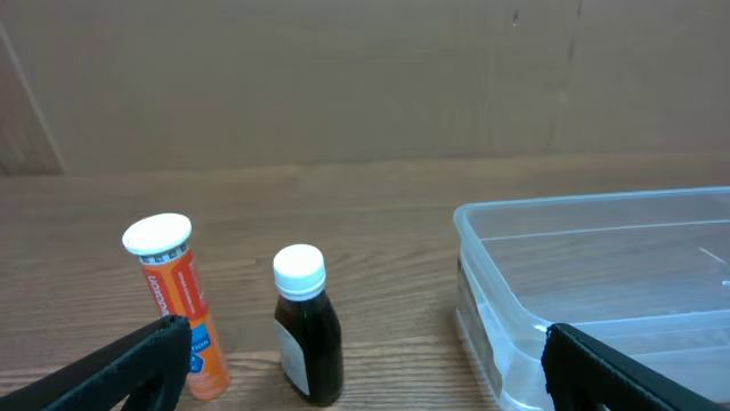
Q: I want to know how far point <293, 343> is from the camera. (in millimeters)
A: Depth: 230 millimeters.
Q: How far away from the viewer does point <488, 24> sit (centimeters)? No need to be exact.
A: Close to 54 centimeters.
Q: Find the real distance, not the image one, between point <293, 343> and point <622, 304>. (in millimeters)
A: approx 292 millimeters
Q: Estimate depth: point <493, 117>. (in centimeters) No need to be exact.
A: It's about 61 centimeters away.
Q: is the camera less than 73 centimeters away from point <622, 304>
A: yes
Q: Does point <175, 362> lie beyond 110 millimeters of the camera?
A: no
